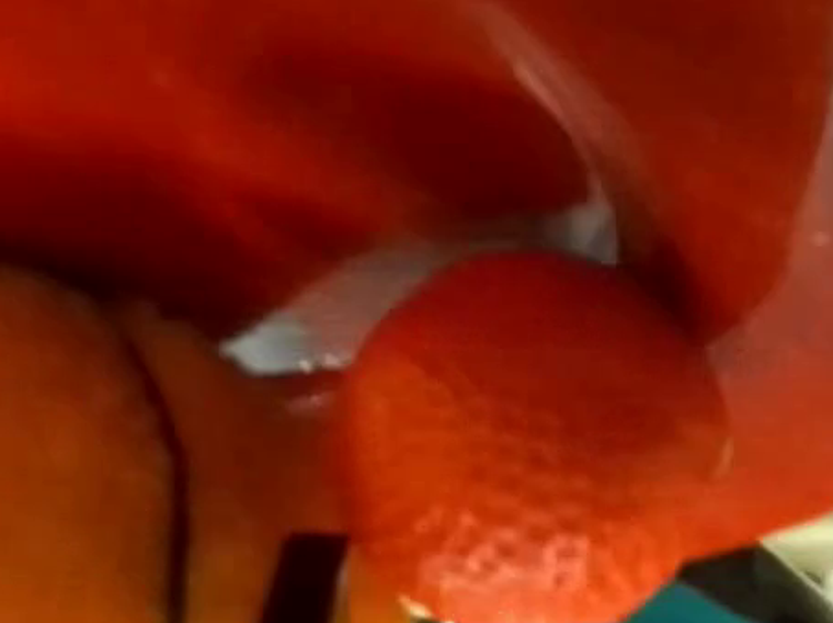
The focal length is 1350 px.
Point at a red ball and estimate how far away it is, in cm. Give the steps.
Position in the image: (534, 445)
Endpoints: (341, 459), (726, 426)
Size in pixels = √((726 − 341)² + (459 − 426)²) = 386 px
Real size ≈ 4.1 cm
Depth = focal length × real size / size in pixels = 1350 × 4.1 / 386 = 14.3 cm
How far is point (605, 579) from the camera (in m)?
0.138
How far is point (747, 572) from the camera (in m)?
0.277
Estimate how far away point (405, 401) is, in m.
0.138
